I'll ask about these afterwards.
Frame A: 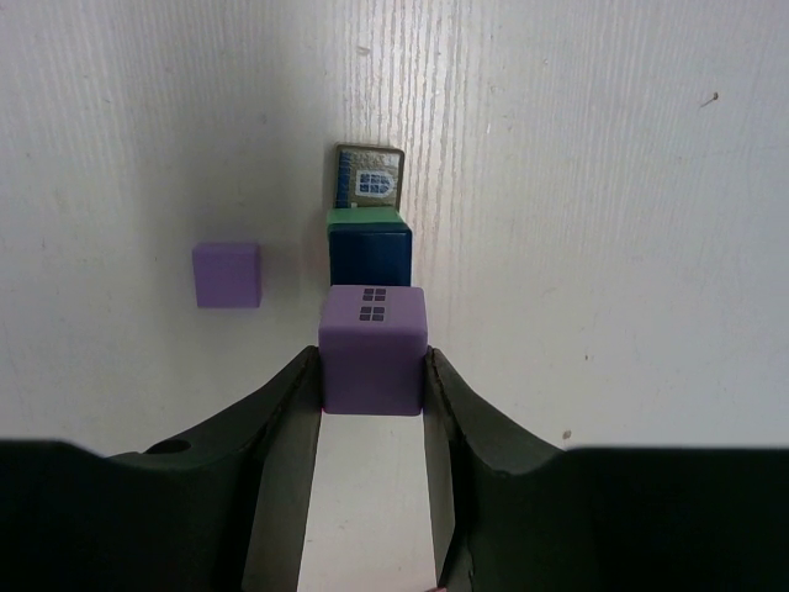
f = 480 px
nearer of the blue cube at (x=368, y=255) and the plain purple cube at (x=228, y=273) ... The blue cube.
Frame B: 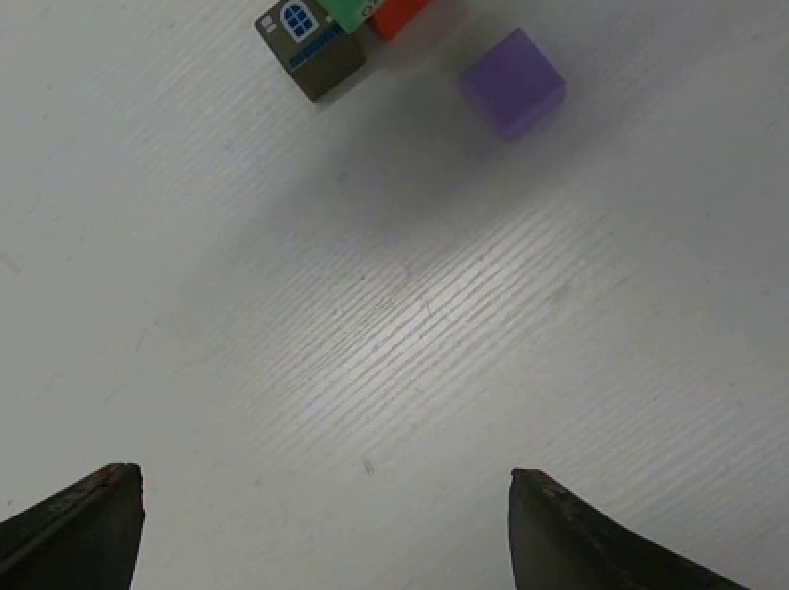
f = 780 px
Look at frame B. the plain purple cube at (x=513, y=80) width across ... 0.032 m.
